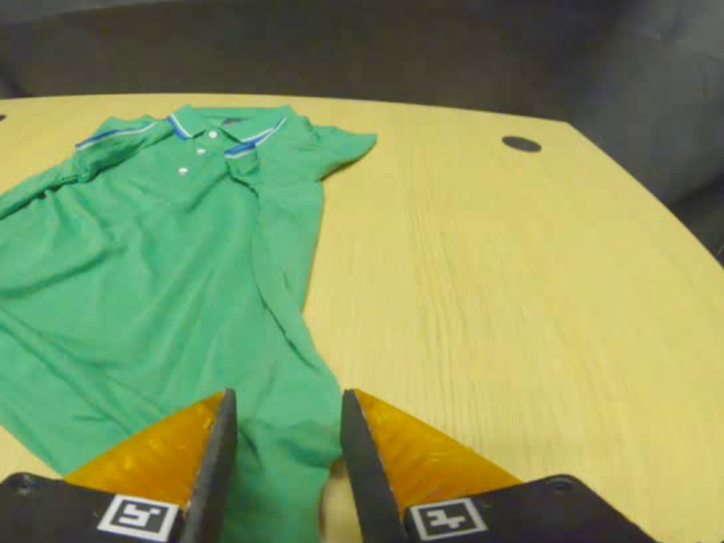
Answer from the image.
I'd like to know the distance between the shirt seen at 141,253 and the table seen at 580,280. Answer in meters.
0.33 meters.
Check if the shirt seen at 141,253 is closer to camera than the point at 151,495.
No.
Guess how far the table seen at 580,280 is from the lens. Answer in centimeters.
30 centimeters.
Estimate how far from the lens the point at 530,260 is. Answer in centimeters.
31 centimeters.
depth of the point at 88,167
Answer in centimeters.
35 centimeters.
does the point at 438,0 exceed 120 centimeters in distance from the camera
No.
